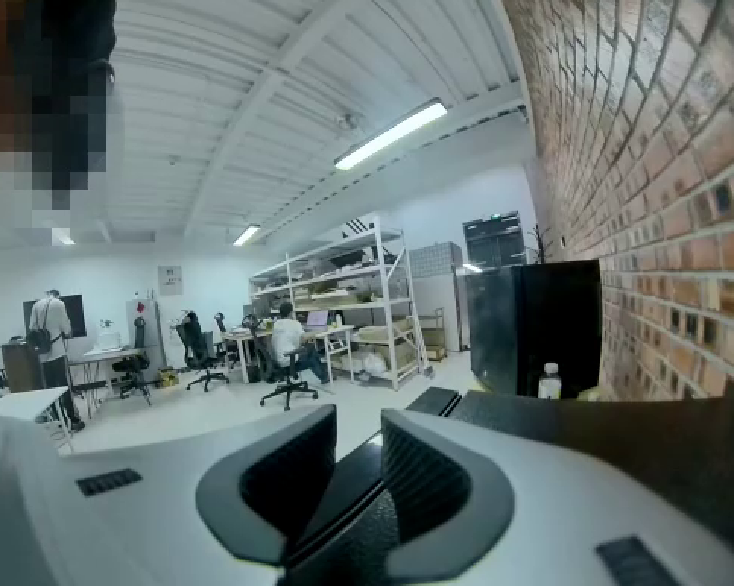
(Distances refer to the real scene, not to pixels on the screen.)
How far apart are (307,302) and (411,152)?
2612 mm

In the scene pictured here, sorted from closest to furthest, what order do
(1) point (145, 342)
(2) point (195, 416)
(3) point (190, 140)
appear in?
(3) point (190, 140)
(2) point (195, 416)
(1) point (145, 342)

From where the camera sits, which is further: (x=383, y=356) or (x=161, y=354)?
(x=161, y=354)

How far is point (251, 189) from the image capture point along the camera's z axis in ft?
10.122

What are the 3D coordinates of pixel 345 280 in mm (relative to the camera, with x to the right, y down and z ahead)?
(-303, -186, 3245)

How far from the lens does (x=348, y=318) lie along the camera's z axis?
3854 millimetres

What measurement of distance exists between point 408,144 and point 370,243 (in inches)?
53.12

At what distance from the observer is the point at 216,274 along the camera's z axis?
4014 mm

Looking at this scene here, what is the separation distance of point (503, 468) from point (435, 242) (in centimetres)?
404.4

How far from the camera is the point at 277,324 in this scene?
258.4cm

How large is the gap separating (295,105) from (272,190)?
1793 mm

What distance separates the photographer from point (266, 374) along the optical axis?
2413mm

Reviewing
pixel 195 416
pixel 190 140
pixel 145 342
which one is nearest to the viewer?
pixel 190 140

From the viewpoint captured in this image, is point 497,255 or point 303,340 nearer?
point 303,340

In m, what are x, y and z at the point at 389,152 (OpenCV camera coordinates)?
(0.307, -1.795, 2.661)

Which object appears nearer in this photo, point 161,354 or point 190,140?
point 190,140

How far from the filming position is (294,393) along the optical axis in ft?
8.552

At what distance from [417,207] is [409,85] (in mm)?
2323

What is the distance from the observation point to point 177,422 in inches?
71.03

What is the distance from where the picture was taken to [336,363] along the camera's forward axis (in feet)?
10.221

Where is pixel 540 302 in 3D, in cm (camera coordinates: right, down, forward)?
(54.3, 3.0, 62.8)

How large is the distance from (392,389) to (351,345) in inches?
32.21

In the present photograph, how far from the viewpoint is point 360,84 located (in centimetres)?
156.8
